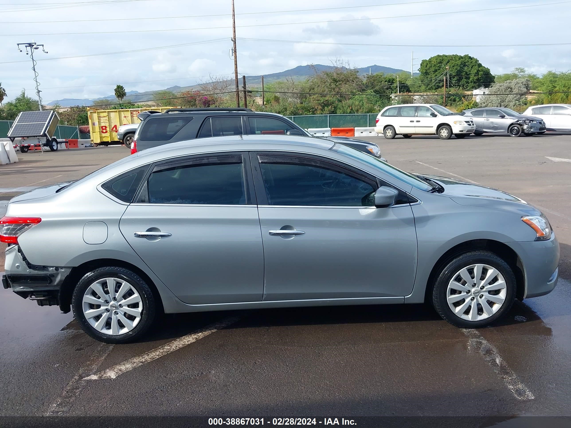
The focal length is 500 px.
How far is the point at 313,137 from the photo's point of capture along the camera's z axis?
5.83m

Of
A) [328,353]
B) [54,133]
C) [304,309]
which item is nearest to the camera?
[328,353]

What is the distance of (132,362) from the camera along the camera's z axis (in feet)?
13.0

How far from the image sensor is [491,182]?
1177 cm

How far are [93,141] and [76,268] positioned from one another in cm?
3442

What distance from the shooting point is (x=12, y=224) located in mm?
4160

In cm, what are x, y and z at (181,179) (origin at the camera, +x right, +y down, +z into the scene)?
(-88, -29, 423)

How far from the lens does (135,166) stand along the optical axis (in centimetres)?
426

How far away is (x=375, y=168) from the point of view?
4.31 m

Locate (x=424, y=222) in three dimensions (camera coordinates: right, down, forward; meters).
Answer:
(1.14, 0.07, 4.11)

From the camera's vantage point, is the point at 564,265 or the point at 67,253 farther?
the point at 564,265

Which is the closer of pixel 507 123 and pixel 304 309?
pixel 304 309

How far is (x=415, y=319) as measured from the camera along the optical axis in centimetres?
459

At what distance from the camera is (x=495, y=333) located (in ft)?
13.9

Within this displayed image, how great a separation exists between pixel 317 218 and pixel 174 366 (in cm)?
161

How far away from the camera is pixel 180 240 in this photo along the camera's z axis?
4047mm

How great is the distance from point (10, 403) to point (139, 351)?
99 centimetres

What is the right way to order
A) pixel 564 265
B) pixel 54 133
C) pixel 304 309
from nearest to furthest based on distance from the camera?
pixel 304 309 < pixel 564 265 < pixel 54 133

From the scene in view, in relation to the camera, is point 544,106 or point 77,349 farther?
point 544,106

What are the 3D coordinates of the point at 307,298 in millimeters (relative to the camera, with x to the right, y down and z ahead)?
(189, 713, 4191)

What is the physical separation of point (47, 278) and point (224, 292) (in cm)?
147

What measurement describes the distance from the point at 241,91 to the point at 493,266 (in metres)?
36.7

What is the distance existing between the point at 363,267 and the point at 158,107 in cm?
3862
